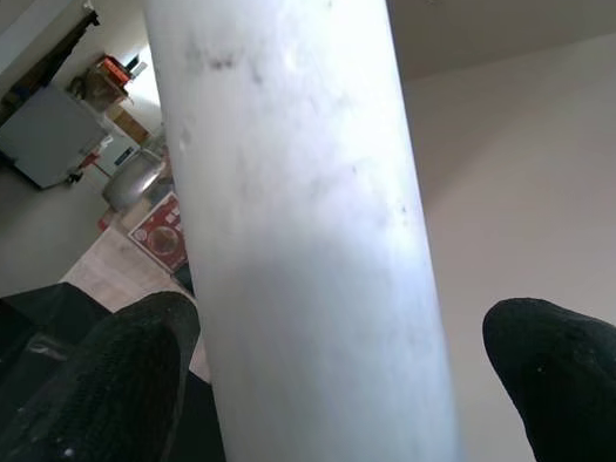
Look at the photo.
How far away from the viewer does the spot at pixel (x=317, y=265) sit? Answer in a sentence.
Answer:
The camera is separated from the spot at pixel (x=317, y=265) by 0.076 metres.
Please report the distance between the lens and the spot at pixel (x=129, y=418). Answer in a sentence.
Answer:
The spot at pixel (x=129, y=418) has a depth from the camera of 0.069 metres.
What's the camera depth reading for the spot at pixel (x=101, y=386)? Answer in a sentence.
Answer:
Looking through the camera, the spot at pixel (x=101, y=386) is about 0.068 metres away.
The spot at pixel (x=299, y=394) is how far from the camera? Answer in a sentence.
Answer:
The spot at pixel (x=299, y=394) appears at a camera distance of 0.075 metres.
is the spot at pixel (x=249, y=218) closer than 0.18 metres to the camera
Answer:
Yes.
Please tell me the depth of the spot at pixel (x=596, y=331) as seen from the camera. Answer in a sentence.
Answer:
The distance from the camera to the spot at pixel (x=596, y=331) is 0.074 metres.
